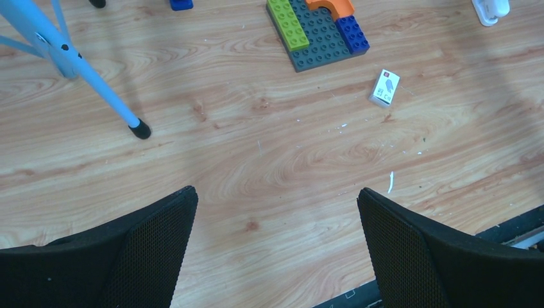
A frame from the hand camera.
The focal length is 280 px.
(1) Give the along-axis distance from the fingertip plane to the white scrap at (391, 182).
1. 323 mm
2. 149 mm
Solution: 2. 149 mm
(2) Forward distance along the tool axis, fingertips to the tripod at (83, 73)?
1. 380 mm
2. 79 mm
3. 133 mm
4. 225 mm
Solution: 3. 133 mm
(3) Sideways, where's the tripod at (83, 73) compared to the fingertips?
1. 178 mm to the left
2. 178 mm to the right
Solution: 1. 178 mm to the left
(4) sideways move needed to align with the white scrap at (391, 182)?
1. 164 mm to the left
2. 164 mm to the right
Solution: 2. 164 mm to the right
